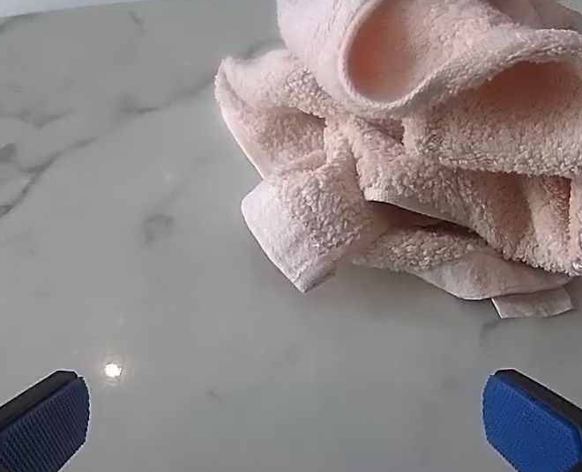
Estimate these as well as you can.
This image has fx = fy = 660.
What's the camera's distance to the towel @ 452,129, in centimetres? Maybe 21.3 centimetres.
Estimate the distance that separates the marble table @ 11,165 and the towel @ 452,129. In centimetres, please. My estimate is 23.5 centimetres.
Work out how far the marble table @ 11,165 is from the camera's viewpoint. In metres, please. It's 0.330 metres away.
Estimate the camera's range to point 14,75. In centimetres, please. 40.7 centimetres.
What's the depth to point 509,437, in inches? The camera is 4.9 inches from point 509,437.
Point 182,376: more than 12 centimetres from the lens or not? Yes
